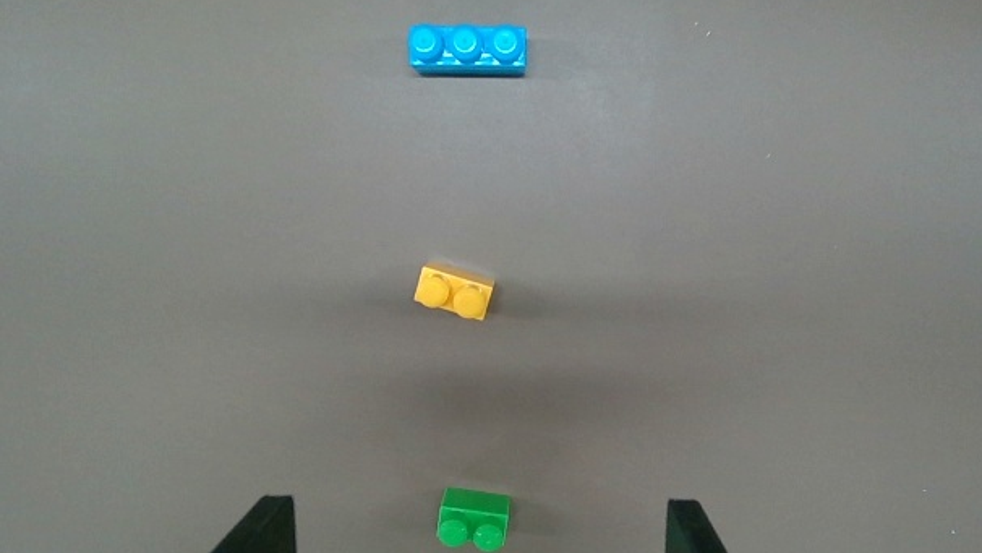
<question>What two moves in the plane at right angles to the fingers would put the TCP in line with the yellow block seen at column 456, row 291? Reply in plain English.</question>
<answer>Lining up the fingers on the yellow block seen at column 456, row 291 means moving them 0.048 m left and 0.016 m up.</answer>
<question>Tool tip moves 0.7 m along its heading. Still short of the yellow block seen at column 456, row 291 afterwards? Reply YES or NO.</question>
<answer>NO</answer>
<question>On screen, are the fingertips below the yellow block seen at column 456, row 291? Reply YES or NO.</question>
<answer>YES.</answer>
